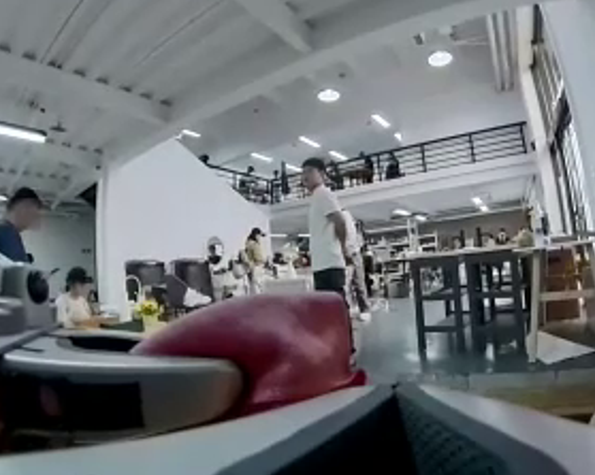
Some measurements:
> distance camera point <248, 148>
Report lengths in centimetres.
525.8
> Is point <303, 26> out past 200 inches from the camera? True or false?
False.
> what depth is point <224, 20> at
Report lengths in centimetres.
222.5
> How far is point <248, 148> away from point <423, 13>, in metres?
3.858
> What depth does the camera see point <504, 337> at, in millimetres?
2178
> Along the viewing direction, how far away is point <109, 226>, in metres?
4.538
